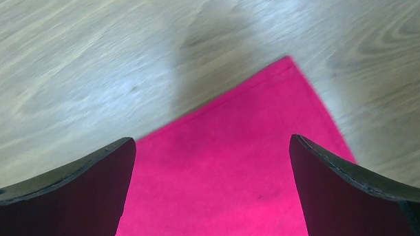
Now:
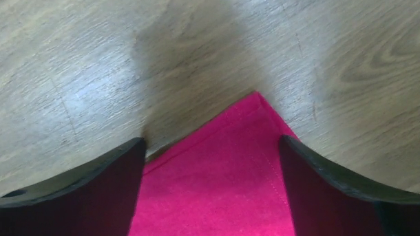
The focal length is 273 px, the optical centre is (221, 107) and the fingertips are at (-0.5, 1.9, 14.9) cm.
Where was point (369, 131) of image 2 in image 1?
[380, 97]
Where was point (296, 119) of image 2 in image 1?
[318, 81]
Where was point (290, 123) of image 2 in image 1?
[314, 85]
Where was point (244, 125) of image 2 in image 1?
[276, 83]
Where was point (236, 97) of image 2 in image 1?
[270, 61]
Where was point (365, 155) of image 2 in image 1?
[376, 118]
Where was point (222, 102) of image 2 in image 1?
[257, 65]
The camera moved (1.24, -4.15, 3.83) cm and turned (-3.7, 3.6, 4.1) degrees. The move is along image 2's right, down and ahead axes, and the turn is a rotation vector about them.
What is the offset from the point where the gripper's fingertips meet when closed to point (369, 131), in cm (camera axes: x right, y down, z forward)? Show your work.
Same point in image 1: (380, 97)
Lens distortion: small
With the camera's turn undone = (380, 97) rotated by (3.7, -3.6, -4.1) degrees = (357, 69)
Disparity in y = 69 - 131 = -62 px
Pixels from centre = 69 - 107 = -38 px
Depth = (focal length * move down - pixels from centre * move ahead) / disparity = (273 * (-4.15) - (-38) * 3.83) / (-62) = (-1132.95 - (-145.54)) / (-62) = -987.41 / (-62) = 15.9 cm
Right of the camera = (x - centre x) * depth / focal length = (369 - 221) * 15.9 / 273 = 8.6 cm
Down from the camera = (y - centre y) * depth / focal length = (131 - 107) * 15.9 / 273 = 1.4 cm
Offset = (right, down, depth) - fingertips = (8.6, 1.4, 15.9) - (-0.5, 1.9, 14.9) = (9.1, -0.5, 1.0) cm
Is that point where the fingertips would close? no
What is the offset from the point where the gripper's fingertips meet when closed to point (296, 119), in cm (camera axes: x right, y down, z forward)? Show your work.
Same point in image 1: (318, 81)
Lens distortion: small
With the camera's turn undone = (318, 81) rotated by (3.7, -3.6, -4.1) degrees = (297, 58)
Disparity in y = 58 - 119 = -61 px
Pixels from centre = 58 - 107 = -49 px
Depth = (focal length * move down - pixels from centre * move ahead) / disparity = (273 * (-4.15) - (-49) * 3.83) / (-61) = (-1132.95 - (-187.67)) / (-61) = -945.28 / (-61) = 15.5 cm
Right of the camera = (x - centre x) * depth / focal length = (296 - 221) * 15.5 / 273 = 4.3 cm
Down from the camera = (y - centre y) * depth / focal length = (119 - 107) * 15.5 / 273 = 0.7 cm
Offset = (right, down, depth) - fingertips = (4.3, 0.7, 15.5) - (-0.5, 1.9, 14.9) = (4.8, -1.2, 0.6) cm
Is that point where the fingertips would close? maybe
